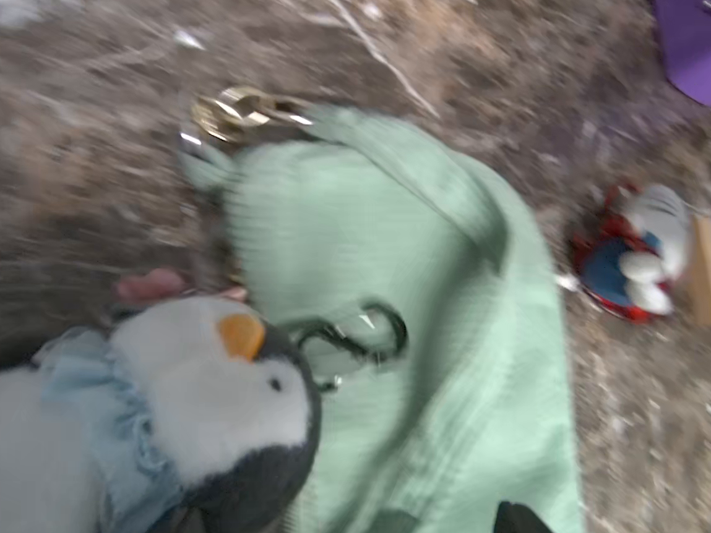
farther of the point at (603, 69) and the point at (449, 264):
The point at (603, 69)
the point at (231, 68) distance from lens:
0.185 metres
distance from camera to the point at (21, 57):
0.150 metres
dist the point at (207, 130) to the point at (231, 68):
0.031 metres
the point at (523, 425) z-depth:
0.184 metres
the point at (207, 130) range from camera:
0.174 metres
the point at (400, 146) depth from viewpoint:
0.173 metres
